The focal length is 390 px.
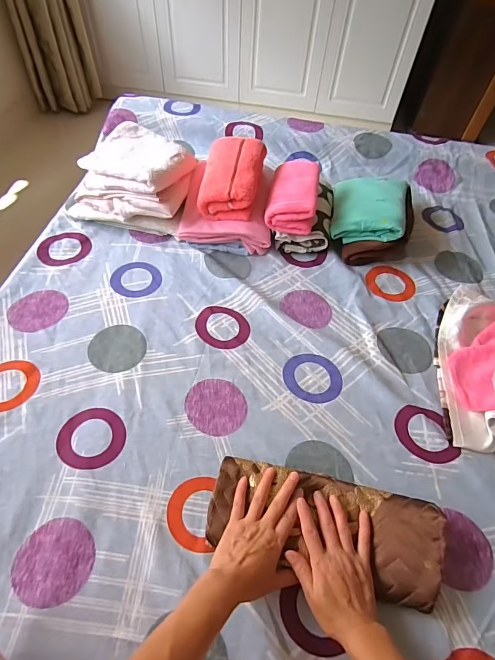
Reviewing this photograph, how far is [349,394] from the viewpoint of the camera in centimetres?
62.1

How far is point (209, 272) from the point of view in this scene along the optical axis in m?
0.746

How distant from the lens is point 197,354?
0.646 meters

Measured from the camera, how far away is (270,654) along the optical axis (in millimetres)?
429

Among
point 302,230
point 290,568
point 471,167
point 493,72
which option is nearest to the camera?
point 290,568

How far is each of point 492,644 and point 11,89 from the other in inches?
84.44

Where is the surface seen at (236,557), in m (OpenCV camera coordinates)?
(-0.013, 0.256, 0.438)

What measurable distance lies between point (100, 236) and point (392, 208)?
57.8 cm

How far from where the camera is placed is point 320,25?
4.728 feet

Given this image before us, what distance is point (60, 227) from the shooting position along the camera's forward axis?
2.603 feet

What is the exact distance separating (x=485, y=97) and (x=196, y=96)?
1.182m

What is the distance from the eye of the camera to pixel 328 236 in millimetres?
766

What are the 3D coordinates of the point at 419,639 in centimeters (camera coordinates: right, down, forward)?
(19.5, 35.2, 44.1)

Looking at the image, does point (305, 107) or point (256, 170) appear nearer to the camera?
point (256, 170)

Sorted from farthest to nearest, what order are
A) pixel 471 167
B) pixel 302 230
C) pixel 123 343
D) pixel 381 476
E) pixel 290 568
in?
pixel 471 167, pixel 302 230, pixel 123 343, pixel 381 476, pixel 290 568

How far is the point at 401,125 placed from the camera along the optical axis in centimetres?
170.6

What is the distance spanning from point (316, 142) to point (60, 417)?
0.824 metres

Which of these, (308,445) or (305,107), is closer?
(308,445)

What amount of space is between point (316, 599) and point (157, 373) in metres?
0.372

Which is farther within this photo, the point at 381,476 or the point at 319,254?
the point at 319,254

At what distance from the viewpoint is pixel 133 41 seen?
1592mm

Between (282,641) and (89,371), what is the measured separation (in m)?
0.446

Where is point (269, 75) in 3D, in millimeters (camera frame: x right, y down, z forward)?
(89, -1050, 1601)
